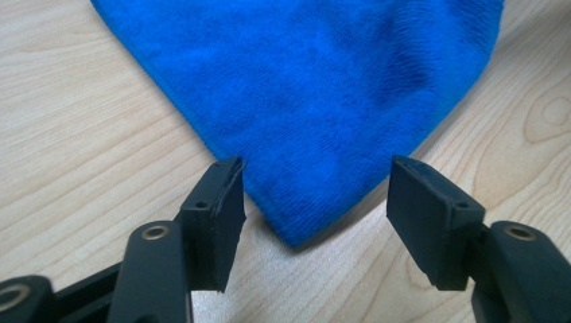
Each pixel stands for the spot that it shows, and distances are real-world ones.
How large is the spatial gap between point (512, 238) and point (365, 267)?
61 mm

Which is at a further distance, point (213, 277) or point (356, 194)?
point (356, 194)

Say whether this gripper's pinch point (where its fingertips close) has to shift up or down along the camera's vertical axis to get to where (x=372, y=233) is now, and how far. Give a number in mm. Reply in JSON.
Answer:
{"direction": "down", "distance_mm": 22}

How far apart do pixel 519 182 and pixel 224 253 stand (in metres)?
0.138

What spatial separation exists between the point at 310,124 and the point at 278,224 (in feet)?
0.175

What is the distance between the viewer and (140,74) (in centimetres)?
16.8

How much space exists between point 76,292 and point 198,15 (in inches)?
7.28

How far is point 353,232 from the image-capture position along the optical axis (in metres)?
0.121

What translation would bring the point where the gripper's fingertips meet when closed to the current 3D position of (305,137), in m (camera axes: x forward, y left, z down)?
(0.020, 0.001, -0.018)

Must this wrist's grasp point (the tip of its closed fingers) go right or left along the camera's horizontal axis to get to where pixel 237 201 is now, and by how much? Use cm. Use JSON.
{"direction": "left", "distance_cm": 2.4}

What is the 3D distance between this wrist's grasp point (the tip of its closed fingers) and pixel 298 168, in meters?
0.017

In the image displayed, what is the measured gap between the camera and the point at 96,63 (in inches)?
6.79

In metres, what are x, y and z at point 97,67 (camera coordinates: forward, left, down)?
(0.171, 0.111, -0.055)

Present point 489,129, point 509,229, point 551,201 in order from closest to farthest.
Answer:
point 509,229
point 551,201
point 489,129

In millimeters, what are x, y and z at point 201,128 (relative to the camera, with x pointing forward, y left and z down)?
(144, 42, -16)

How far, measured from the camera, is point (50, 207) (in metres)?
0.125

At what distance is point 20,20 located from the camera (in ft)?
0.634

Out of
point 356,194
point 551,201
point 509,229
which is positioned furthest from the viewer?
point 551,201

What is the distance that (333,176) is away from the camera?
11.1cm

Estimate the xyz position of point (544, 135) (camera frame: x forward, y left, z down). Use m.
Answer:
(0.148, -0.132, -0.013)

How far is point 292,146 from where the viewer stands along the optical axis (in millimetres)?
136

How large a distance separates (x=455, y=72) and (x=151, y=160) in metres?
0.156

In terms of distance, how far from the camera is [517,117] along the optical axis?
0.154 meters

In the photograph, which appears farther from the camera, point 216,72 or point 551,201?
point 216,72

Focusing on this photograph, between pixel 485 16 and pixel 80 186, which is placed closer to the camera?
pixel 80 186

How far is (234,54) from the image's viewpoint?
0.173 m

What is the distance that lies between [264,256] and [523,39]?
0.701 ft
